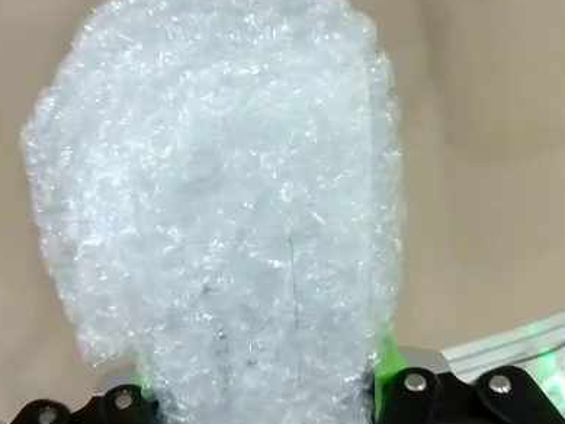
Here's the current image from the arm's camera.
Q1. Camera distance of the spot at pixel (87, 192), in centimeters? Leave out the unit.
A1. 9.5

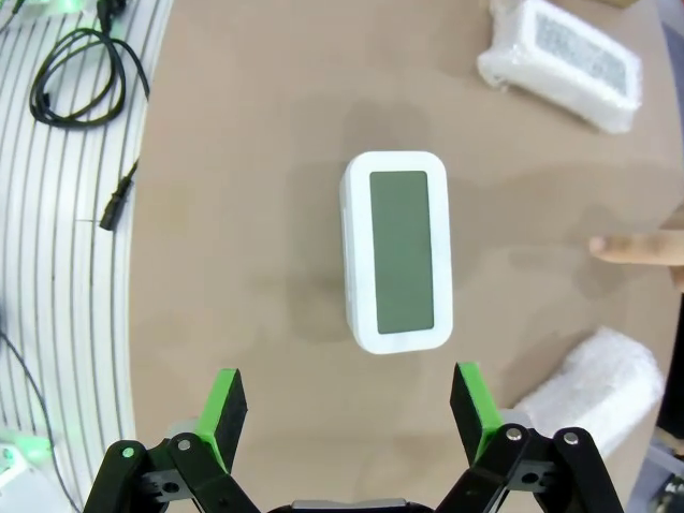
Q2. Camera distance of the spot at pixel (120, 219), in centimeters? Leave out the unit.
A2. 39.8

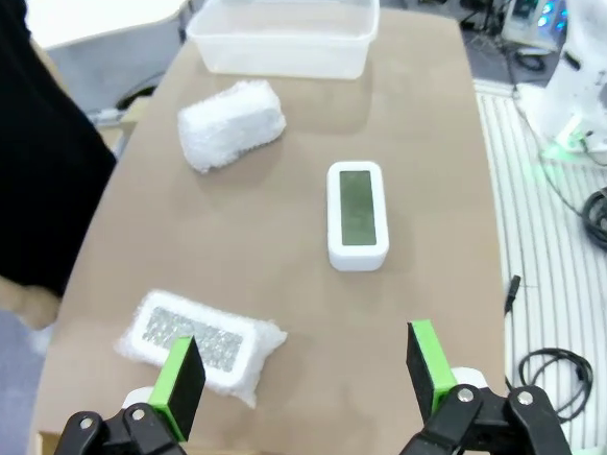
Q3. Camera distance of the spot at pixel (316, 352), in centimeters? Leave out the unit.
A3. 42.0

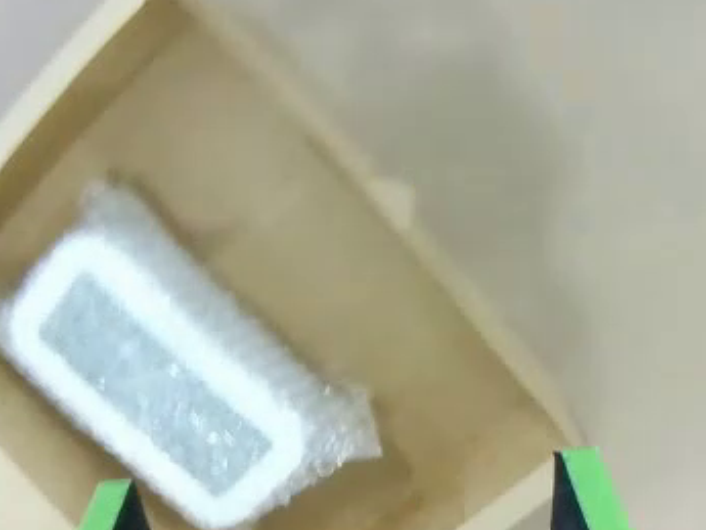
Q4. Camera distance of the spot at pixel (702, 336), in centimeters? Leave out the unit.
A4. 32.8

